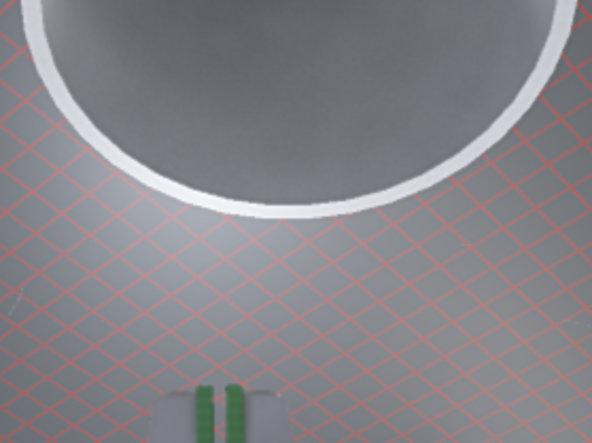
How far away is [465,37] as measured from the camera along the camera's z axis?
206 millimetres

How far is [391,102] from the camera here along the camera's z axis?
0.213 metres

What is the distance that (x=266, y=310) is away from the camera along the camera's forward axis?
1.196 ft

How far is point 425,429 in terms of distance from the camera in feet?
1.337

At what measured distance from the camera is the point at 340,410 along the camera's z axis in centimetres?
39.9
